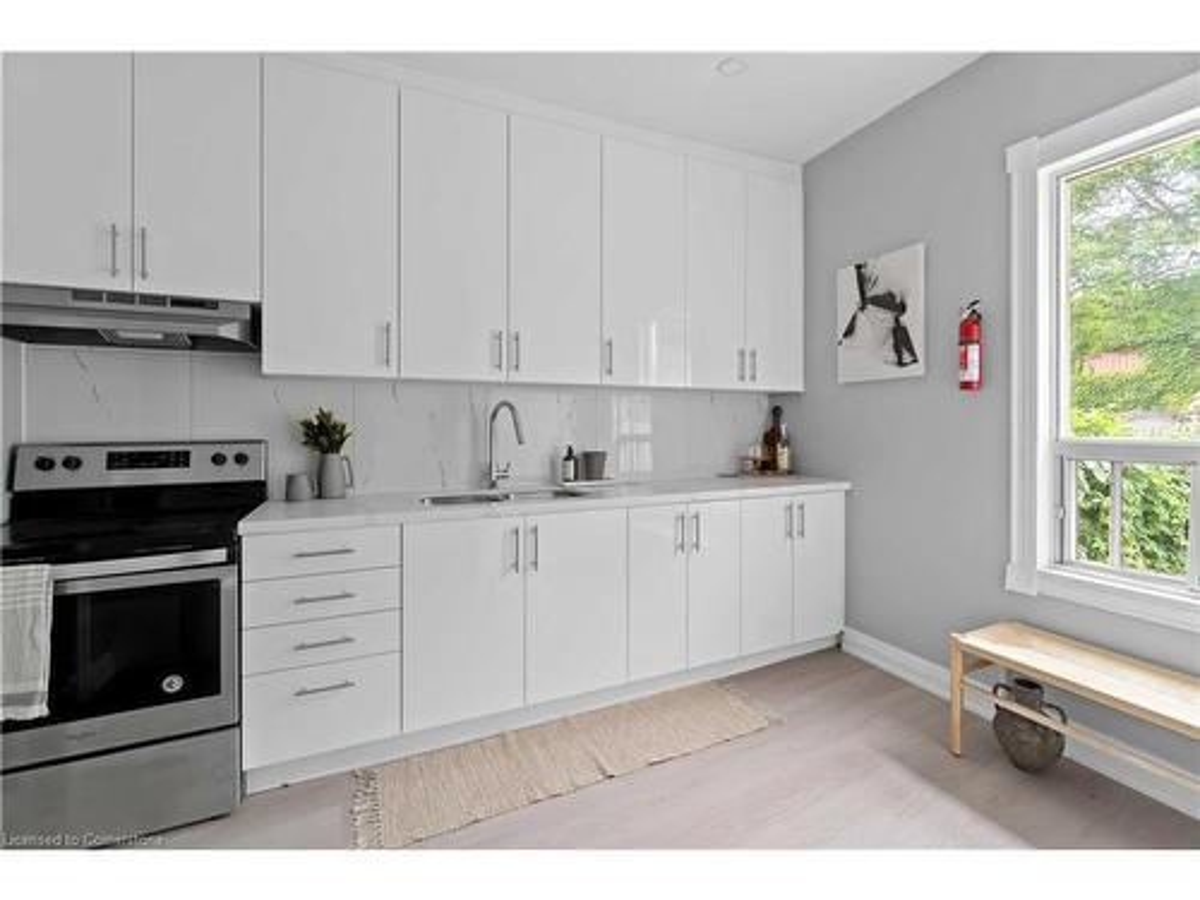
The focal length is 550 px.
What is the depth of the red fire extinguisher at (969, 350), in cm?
220.3
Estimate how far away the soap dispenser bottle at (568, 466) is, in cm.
274.3
